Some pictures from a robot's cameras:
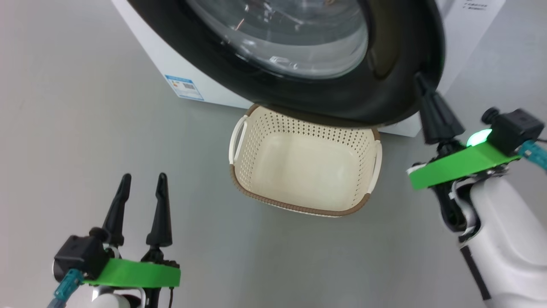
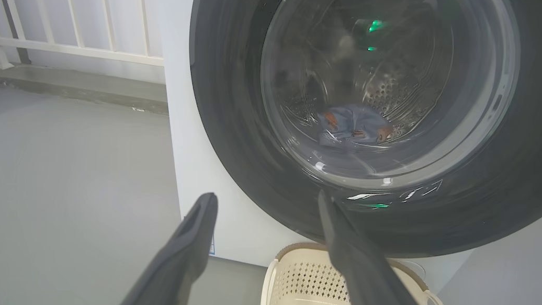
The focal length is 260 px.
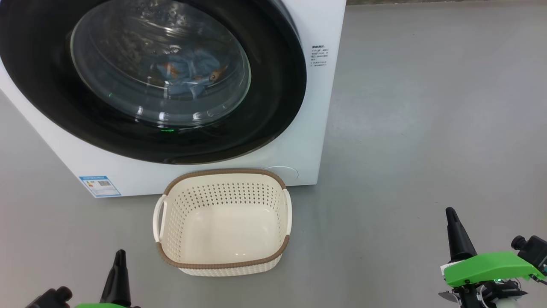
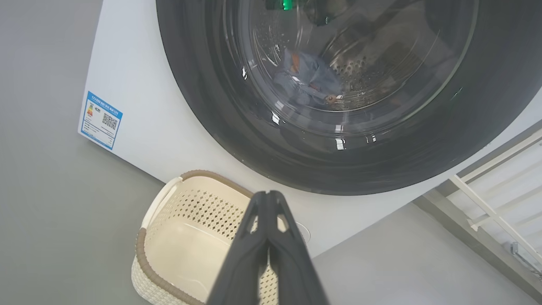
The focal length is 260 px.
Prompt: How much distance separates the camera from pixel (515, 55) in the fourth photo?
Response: 29.4 cm

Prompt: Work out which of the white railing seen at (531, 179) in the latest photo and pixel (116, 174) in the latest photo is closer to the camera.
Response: pixel (116, 174) in the latest photo

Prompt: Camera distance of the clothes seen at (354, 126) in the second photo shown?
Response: 48.5 cm

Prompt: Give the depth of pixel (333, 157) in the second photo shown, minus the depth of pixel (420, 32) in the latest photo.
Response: 12.3 cm

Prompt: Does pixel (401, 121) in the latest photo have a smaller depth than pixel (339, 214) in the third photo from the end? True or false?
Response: false

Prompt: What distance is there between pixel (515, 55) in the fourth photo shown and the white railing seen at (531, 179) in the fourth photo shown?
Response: 152.3 cm

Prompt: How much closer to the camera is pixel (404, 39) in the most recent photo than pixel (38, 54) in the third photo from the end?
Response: 104.9 cm

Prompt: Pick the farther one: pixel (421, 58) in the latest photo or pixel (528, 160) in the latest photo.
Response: pixel (528, 160) in the latest photo

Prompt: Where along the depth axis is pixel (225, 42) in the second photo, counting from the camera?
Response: 35.5 cm

